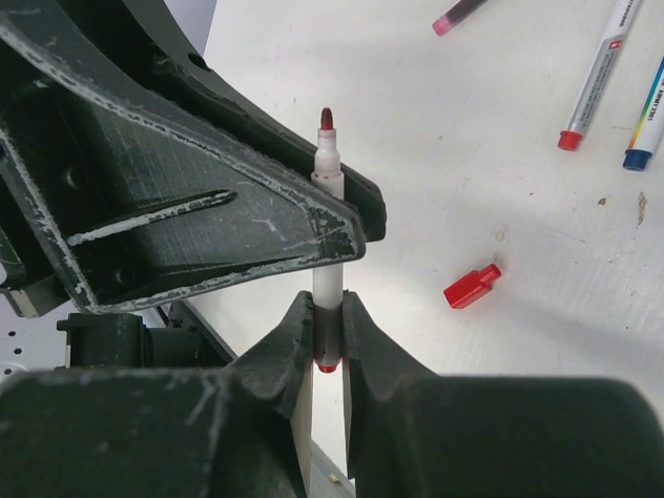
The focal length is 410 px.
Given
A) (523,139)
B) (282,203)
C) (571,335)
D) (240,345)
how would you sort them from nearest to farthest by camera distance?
(282,203) < (571,335) < (523,139) < (240,345)

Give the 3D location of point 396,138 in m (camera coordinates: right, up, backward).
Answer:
(0.048, 0.083, -0.307)

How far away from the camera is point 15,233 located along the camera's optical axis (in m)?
0.11

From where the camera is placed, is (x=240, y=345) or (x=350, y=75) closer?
(x=350, y=75)

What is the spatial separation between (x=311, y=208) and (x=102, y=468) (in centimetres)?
7.7

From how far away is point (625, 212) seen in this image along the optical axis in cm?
19.1

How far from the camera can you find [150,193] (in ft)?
0.37

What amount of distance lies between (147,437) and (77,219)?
0.334 ft

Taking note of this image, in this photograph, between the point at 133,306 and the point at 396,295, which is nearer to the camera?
the point at 133,306

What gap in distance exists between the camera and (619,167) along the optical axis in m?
0.20

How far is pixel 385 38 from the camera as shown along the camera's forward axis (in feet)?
1.08

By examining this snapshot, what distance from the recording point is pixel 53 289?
0.385 feet

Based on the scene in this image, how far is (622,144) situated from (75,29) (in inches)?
8.90

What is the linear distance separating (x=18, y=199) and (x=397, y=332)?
8.97 inches

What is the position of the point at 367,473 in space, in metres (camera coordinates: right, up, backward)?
(0.006, -0.038, -0.068)

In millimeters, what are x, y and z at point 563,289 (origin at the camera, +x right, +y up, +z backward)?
(118, -21, -207)

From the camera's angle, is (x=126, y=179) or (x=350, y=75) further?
(x=350, y=75)

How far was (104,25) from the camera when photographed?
4.87 inches

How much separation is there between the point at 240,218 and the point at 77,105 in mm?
52

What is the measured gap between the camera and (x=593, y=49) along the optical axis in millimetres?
211

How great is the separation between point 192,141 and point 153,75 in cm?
4.2

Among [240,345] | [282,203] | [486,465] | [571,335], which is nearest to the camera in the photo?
[486,465]

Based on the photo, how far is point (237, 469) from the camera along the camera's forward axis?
45mm
